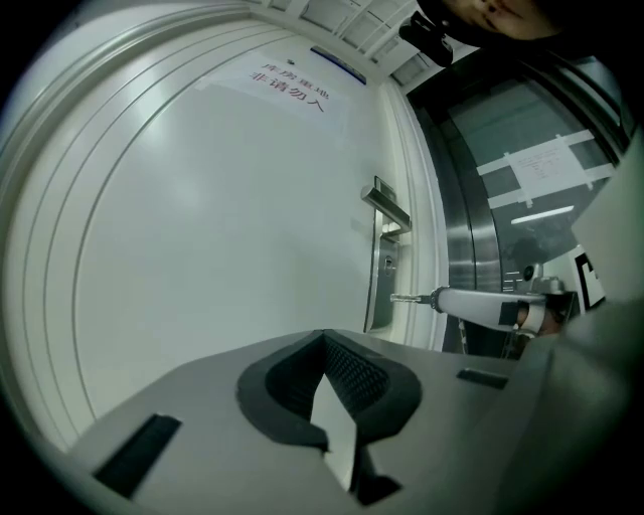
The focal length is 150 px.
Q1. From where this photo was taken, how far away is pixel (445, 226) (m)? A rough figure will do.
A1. The depth of pixel (445, 226) is 0.48 metres.

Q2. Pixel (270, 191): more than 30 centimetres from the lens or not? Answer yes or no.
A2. no

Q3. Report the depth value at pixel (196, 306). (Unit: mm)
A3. The z-distance from the camera to pixel (196, 306) is 133 millimetres.

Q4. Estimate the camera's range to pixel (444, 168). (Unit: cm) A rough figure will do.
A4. Relative to the camera, pixel (444, 168) sits at a depth of 53 centimetres.

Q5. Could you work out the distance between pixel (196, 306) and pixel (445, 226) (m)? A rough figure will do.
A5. Pixel (445, 226) lies at a distance from pixel (196, 306) of about 0.71 metres.

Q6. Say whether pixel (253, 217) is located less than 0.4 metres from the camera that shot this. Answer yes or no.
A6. yes

